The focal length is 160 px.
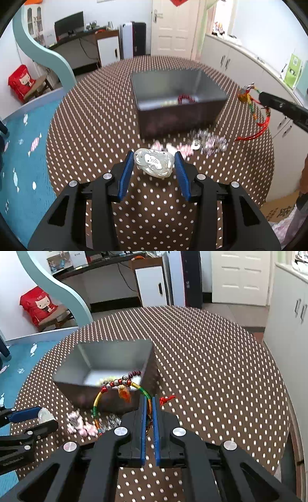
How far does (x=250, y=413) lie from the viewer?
0.20 meters

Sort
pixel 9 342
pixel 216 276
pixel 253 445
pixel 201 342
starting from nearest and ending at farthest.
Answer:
pixel 253 445, pixel 201 342, pixel 9 342, pixel 216 276

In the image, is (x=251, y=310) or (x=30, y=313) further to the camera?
(x=251, y=310)

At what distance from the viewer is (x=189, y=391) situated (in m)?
0.25

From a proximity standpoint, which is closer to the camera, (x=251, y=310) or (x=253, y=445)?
(x=253, y=445)

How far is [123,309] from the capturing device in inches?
87.90

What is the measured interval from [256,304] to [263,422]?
224.5 cm

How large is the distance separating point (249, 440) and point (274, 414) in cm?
6.0

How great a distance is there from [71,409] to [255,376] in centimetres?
32.4

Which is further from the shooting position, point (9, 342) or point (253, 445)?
point (9, 342)

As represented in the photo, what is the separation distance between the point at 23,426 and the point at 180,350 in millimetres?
353

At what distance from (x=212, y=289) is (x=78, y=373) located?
2061mm

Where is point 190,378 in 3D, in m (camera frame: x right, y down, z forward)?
(0.060, 0.005, 0.266)

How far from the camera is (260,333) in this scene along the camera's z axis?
4.550ft

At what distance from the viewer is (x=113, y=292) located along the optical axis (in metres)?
2.11

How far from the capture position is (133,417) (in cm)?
9.6

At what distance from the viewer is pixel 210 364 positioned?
280 mm

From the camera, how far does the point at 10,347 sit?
1092mm

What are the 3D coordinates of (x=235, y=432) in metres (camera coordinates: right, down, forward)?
(0.108, 0.077, 0.191)

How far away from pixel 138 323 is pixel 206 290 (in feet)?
6.29

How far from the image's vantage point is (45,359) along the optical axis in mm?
376

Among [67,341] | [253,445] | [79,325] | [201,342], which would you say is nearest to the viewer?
[253,445]

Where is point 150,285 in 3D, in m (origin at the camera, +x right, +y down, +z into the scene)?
(-0.030, -0.876, 1.416)
